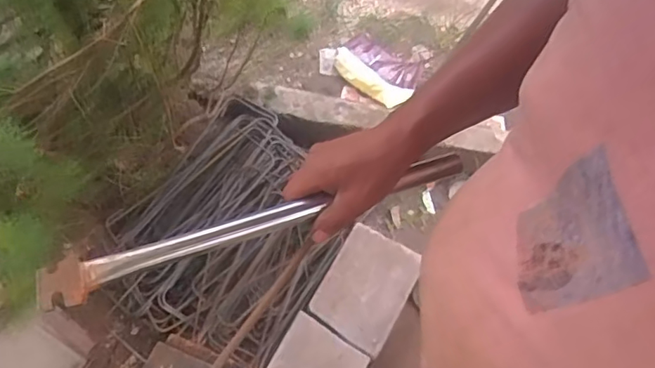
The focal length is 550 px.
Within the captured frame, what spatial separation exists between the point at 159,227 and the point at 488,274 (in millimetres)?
1098

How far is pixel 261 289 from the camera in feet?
4.45

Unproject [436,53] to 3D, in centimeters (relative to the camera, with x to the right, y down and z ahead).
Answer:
(33.1, -40.0, 168.7)

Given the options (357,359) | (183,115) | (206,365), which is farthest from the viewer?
(183,115)

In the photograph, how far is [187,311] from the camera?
1262mm

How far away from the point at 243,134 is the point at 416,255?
0.54 meters

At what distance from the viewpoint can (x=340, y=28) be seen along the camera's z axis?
171.4 cm

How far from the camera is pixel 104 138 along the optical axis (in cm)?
131.6

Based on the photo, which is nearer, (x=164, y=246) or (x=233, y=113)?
(x=164, y=246)

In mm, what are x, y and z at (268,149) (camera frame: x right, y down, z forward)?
(-151, -86, 1403)

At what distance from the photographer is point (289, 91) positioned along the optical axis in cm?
152.3

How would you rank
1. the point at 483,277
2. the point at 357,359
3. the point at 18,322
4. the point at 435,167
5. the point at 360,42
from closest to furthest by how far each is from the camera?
the point at 483,277 → the point at 435,167 → the point at 18,322 → the point at 357,359 → the point at 360,42

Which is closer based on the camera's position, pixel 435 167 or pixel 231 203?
pixel 435 167

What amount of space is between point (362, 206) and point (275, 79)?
1115mm

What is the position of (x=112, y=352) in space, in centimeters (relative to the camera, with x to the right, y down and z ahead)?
(-49.5, 38.7, 127.2)

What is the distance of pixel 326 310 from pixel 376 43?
2.762ft

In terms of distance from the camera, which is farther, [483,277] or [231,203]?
[231,203]

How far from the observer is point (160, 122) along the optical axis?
4.546 ft

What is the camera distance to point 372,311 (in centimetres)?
130.9

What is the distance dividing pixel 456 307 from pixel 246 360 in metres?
0.99

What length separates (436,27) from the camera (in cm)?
171.2

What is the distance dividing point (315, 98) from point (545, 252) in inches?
49.52

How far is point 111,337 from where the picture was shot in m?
1.27
